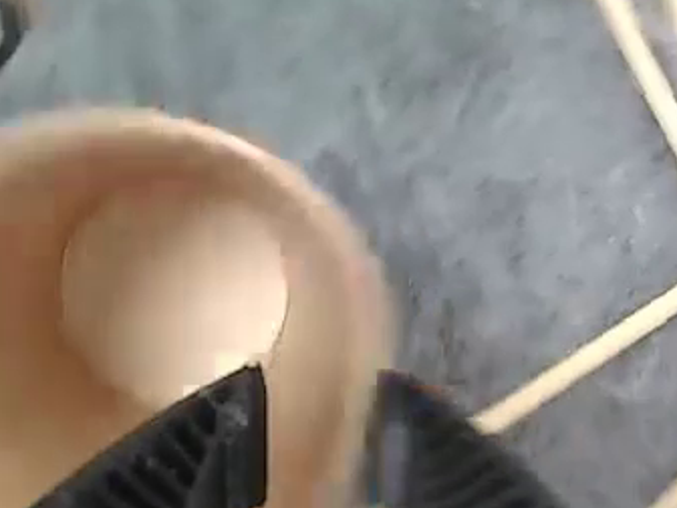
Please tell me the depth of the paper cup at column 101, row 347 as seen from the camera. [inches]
8.3 in from the camera.
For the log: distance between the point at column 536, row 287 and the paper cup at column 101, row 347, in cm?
Best guess: 10.3 cm.
